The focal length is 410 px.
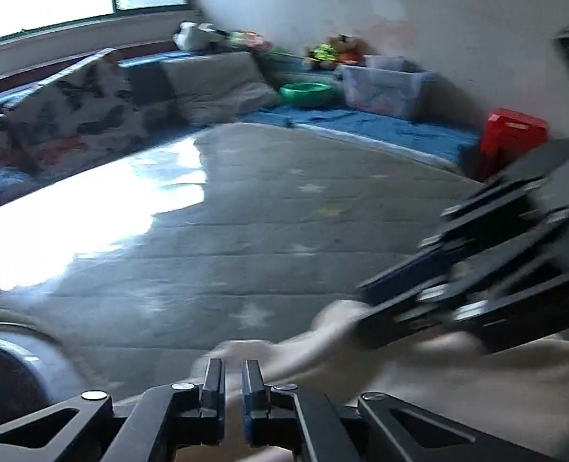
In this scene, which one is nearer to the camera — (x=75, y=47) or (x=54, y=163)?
(x=54, y=163)

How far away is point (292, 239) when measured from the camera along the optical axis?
0.355 meters

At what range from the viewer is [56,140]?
5.206ft

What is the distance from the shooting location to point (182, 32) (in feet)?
7.563

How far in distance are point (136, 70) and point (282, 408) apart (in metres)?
2.209

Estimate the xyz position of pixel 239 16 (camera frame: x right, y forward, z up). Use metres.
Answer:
(-0.295, 2.822, 1.666)

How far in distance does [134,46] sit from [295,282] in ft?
8.357

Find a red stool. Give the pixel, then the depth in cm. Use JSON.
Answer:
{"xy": [511, 131], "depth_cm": 160.7}

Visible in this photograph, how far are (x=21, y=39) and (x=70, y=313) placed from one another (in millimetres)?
2613

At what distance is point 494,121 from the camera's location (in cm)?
165.2

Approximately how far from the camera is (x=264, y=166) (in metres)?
0.516

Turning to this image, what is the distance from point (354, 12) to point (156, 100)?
1.318 metres

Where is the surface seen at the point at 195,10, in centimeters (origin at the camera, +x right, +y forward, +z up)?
(-68.6, 304.5, 189.2)

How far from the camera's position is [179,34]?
233.3cm

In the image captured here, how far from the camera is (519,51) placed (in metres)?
1.710

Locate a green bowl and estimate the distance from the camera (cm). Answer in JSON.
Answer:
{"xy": [306, 94], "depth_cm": 218.6}

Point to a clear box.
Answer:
(385, 90)

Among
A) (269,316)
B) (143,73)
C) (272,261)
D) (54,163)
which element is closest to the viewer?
(269,316)

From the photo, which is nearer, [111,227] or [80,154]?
[111,227]

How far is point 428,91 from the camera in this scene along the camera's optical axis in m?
2.057
